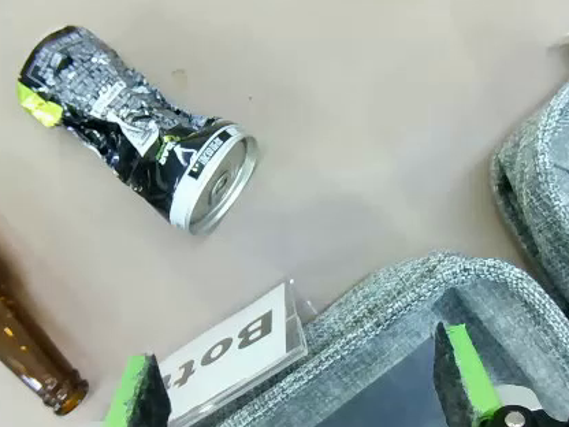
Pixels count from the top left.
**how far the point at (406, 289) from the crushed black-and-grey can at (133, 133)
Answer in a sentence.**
The real-world distance between the point at (406, 289) and the crushed black-and-grey can at (133, 133) is approximately 0.137 m.

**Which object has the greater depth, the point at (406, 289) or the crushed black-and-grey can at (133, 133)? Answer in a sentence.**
Comparing how far the point at (406, 289) and the crushed black-and-grey can at (133, 133) are from the camera, the farther is the crushed black-and-grey can at (133, 133).

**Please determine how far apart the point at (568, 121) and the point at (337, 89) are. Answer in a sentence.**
The straight-line distance between the point at (568, 121) and the point at (337, 89) is 0.127 m.

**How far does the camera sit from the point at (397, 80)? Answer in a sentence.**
The camera depth at the point at (397, 80) is 0.253 m.

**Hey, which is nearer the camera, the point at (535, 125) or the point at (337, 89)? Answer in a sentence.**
Between the point at (535, 125) and the point at (337, 89), the one more in the foreground is the point at (535, 125).

